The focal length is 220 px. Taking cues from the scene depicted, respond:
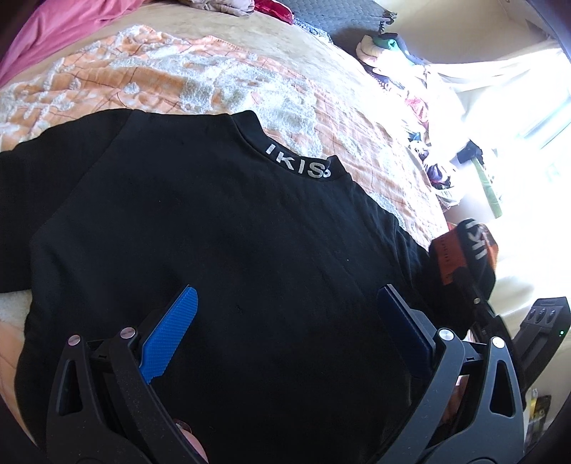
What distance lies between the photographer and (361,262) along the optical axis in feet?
0.739

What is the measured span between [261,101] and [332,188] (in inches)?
6.64

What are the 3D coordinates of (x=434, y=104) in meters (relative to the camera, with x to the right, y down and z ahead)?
(1.107, -0.911, 1.157)

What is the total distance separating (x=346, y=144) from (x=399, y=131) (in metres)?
0.479

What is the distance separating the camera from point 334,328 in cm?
17.1

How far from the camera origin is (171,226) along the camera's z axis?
5.18 inches

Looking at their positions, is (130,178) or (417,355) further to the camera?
(130,178)

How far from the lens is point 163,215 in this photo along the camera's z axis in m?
0.131

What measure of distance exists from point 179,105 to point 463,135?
195.2 cm

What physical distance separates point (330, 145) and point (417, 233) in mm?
222

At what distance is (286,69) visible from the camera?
1.344ft

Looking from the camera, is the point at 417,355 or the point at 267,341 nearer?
the point at 417,355

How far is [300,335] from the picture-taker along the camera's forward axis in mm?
151

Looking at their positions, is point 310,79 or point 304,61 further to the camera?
point 304,61

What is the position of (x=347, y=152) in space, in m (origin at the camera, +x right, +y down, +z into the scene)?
(0.106, -0.126, 0.346)

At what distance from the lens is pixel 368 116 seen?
0.534 m

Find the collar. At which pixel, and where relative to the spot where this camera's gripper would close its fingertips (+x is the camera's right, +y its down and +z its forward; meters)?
(300, 164), offset (0.018, -0.105, 0.108)

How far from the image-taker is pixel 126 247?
0.355 feet

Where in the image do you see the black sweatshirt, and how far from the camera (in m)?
[221,257], 0.145 m
